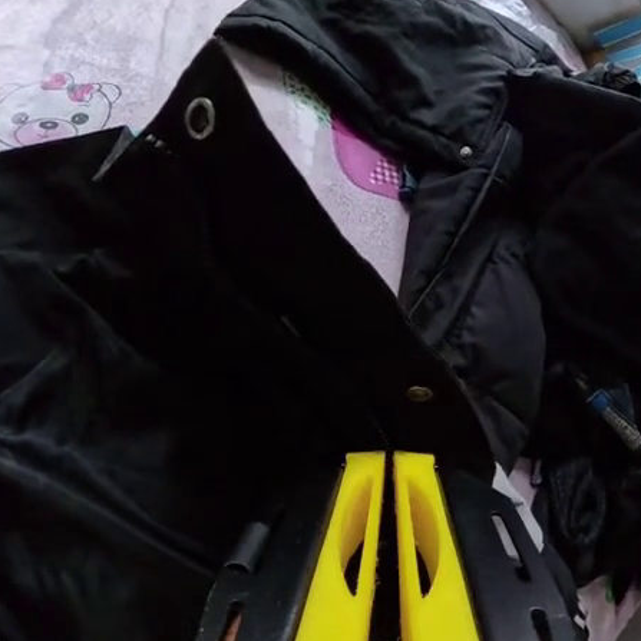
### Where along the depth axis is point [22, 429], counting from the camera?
about 8 in

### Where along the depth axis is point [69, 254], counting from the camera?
about 10 in

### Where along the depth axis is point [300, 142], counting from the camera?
about 16 in

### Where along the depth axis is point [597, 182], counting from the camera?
about 15 in

